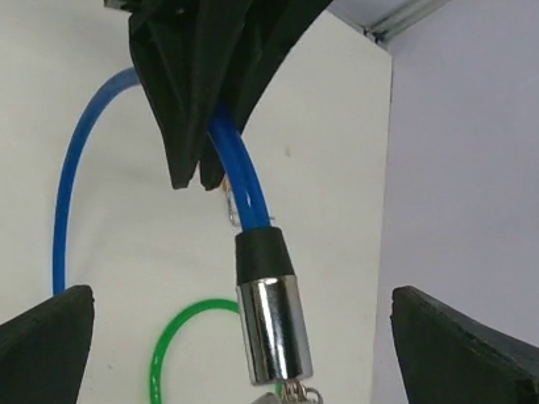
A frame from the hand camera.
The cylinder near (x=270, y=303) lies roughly 4.4 centimetres from the fingertips.
